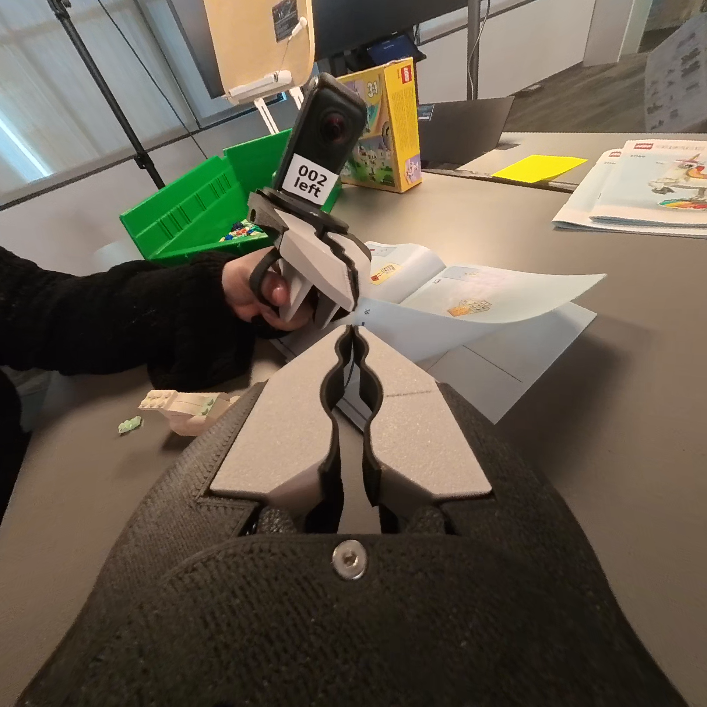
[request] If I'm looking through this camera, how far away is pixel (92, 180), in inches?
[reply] In this image, the depth of pixel (92, 180) is roughly 87.0 in.
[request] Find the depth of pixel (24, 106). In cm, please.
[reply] Pixel (24, 106) sits 191.9 cm from the camera.
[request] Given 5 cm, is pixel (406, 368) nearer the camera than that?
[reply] No
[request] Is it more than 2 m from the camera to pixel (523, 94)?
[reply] Yes
